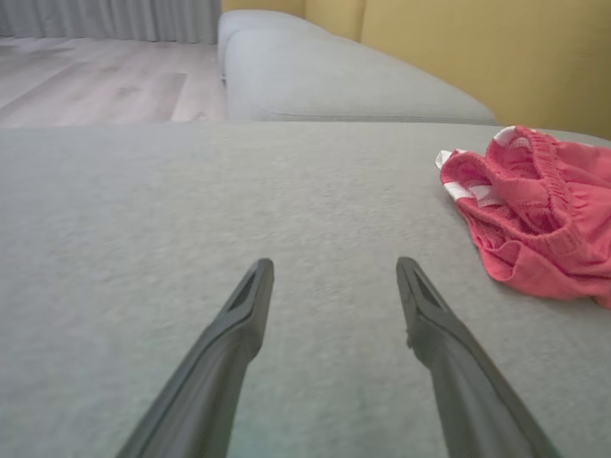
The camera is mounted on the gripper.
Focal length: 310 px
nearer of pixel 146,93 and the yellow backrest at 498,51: The yellow backrest at 498,51
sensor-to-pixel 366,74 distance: 27.0 inches
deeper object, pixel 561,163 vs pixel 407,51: Pixel 407,51
